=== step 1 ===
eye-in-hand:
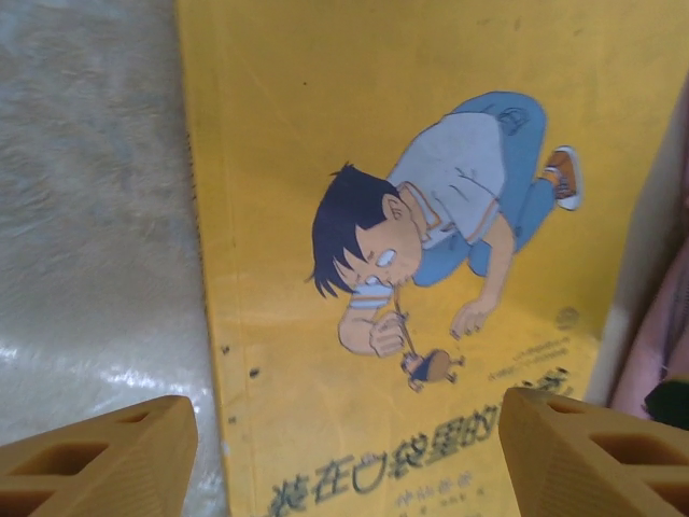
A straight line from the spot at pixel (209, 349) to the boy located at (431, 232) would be 7.7 cm long.
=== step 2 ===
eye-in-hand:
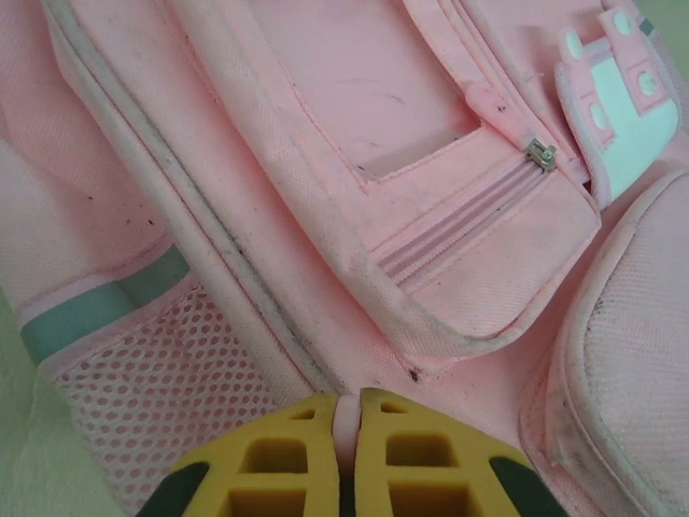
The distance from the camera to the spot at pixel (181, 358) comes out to 12.9 cm.
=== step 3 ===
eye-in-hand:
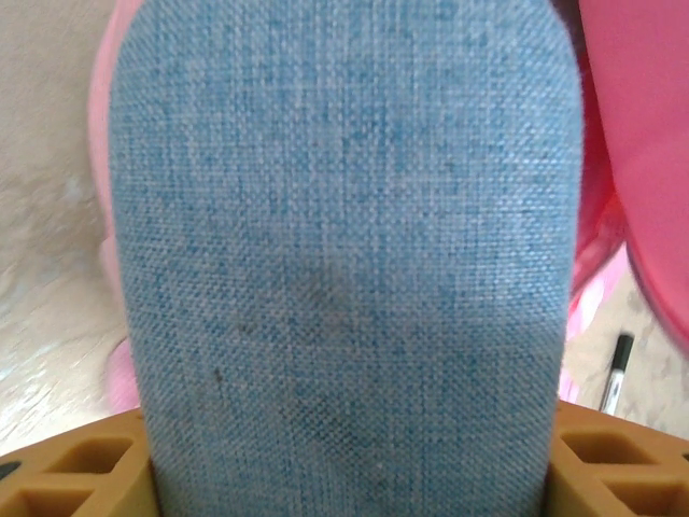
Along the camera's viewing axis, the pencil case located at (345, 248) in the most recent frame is 5.7 cm out.
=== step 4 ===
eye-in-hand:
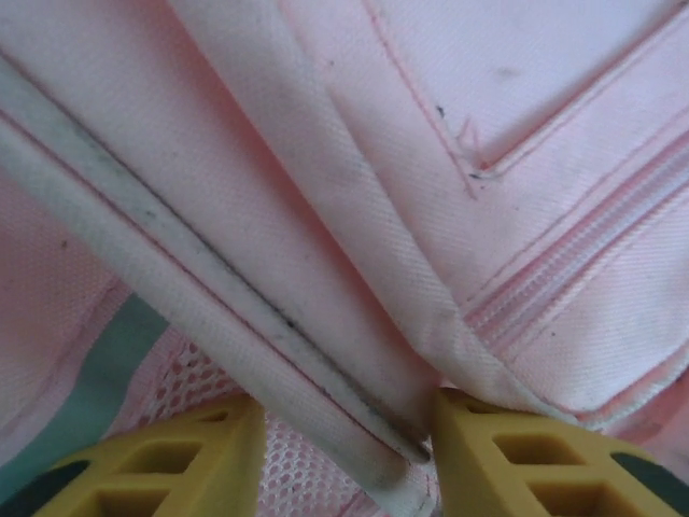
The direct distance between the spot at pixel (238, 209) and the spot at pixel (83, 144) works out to 2.4 cm.
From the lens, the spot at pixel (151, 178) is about 6.6 cm away.
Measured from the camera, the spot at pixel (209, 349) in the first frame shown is 12.1 cm away.
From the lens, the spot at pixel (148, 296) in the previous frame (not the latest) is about 6.2 cm away.
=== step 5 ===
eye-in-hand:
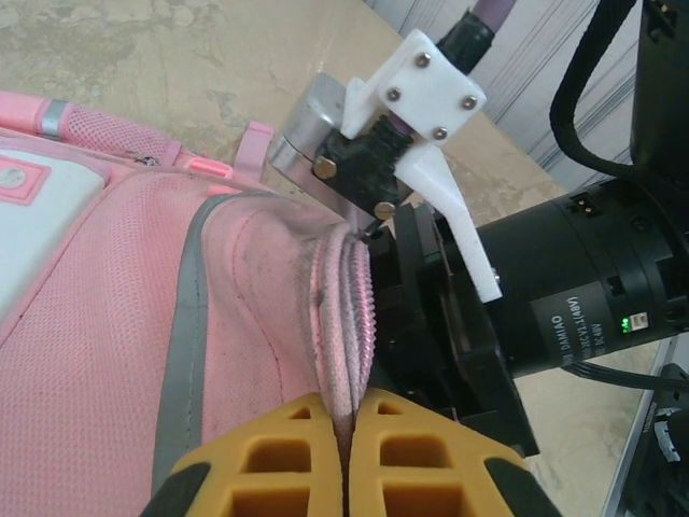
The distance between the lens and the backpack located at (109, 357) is 16.7 cm.
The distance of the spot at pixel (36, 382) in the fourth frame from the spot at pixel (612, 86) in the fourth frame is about 13.1 cm.
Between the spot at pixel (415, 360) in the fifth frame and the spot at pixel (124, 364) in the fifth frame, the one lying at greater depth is the spot at pixel (124, 364) in the fifth frame.
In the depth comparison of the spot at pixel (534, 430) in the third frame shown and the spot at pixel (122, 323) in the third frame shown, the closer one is the spot at pixel (534, 430) in the third frame shown.
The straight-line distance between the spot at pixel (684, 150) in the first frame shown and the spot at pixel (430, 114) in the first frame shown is 13.3 cm.
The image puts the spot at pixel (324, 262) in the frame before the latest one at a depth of 7.7 cm.
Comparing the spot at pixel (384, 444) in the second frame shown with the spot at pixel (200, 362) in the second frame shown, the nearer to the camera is the spot at pixel (384, 444) in the second frame shown.
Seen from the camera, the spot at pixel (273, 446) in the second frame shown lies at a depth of 7.2 cm.
